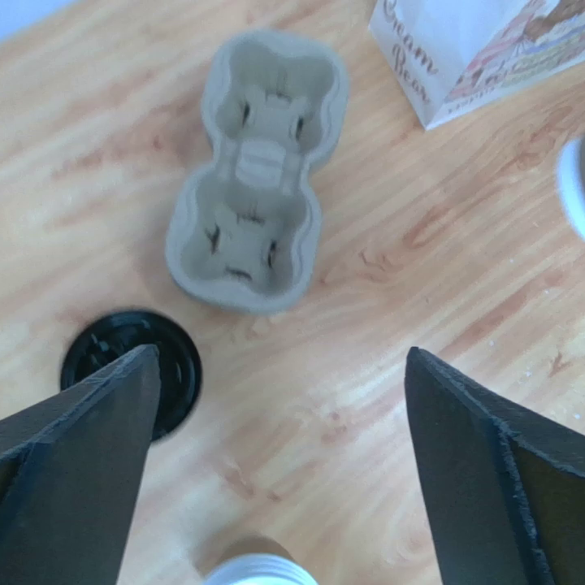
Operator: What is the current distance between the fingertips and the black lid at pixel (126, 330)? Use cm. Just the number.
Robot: 22.5
